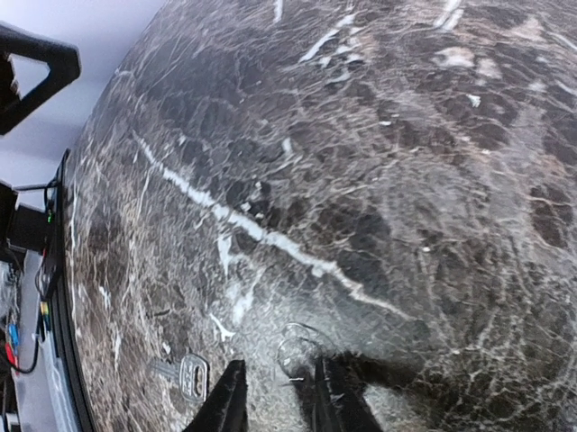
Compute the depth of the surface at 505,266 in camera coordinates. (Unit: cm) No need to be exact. 7
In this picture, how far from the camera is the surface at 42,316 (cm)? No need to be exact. 32
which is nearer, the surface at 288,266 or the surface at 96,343 surface at 288,266
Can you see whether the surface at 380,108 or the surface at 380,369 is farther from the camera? surface at 380,108
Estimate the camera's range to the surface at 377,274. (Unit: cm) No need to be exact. 10
